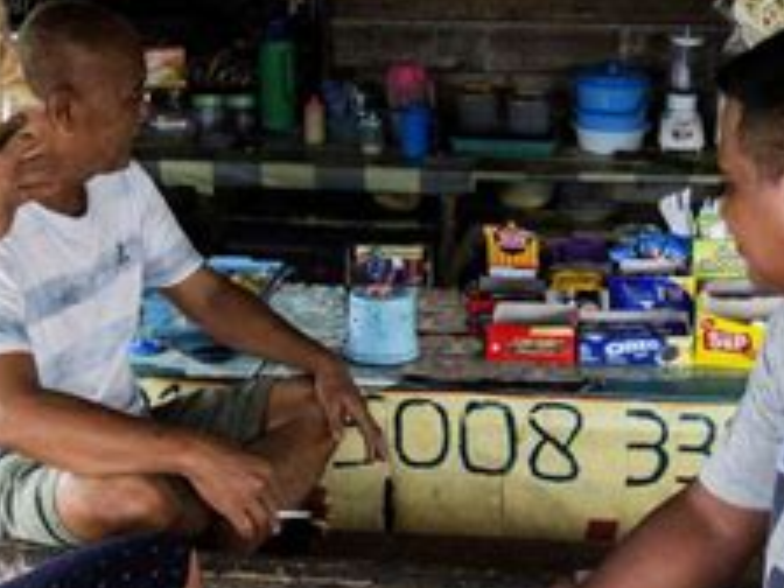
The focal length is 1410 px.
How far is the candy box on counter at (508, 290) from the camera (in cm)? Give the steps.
Endpoints: (466, 325), (543, 280)
Actual size ≈ 23.1 cm
Apparent size = √((543 - 466)² + (325 - 280)²) = 89 px
Distance from the camera = focal length · actual size / apparent size = 1410 · 23.1 / 89 = 366.0 cm
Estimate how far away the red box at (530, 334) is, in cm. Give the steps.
Endpoints: (484, 335), (577, 335)
Actual size ≈ 22.4 cm
Apparent size = 577 - 484 = 93 px
Distance from the camera = focal length · actual size / apparent size = 1410 · 22.4 / 93 = 339.6 cm
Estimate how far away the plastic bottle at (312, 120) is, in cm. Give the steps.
Endpoints: (314, 94), (314, 146)
Actual size ≈ 20.7 cm
Apparent size = 146 - 94 = 52 px
Distance from the camera = focal length · actual size / apparent size = 1410 · 20.7 / 52 = 561.3 cm
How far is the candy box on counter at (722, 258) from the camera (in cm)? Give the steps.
Endpoints: (690, 267), (745, 268)
Actual size ≈ 13.6 cm
Apparent size = √((745 - 690)² + (268 - 267)²) = 55 px
Distance from the camera = focal length · actual size / apparent size = 1410 · 13.6 / 55 = 348.7 cm
